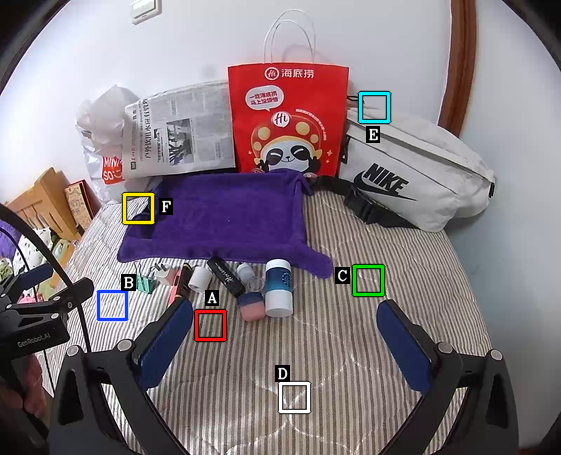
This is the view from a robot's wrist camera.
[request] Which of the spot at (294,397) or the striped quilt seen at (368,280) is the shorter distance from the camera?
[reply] The spot at (294,397), by the look of it.
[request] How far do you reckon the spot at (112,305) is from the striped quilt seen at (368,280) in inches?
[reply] Roughly 17.2 inches in a straight line.
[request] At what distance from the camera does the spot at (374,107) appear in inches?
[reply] Roughly 13.8 inches from the viewpoint.
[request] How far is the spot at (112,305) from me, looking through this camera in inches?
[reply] Roughly 10.8 inches from the viewpoint.
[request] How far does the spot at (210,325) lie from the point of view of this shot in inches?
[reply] Roughly 10.6 inches.
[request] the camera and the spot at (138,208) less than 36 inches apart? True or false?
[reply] True.
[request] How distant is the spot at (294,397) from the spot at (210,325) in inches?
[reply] About 5.9 inches apart.
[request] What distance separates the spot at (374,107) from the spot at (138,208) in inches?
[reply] About 23.3 inches apart.
